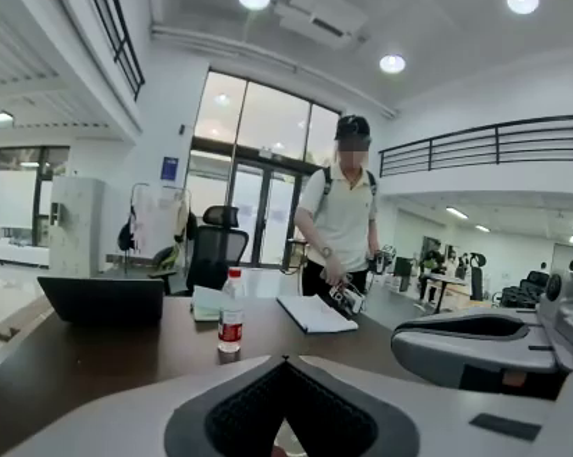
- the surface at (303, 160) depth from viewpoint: 4.85 meters.
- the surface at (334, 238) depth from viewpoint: 1.06 meters.
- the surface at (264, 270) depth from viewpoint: 4.63 meters.
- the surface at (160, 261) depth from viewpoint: 3.05 meters.
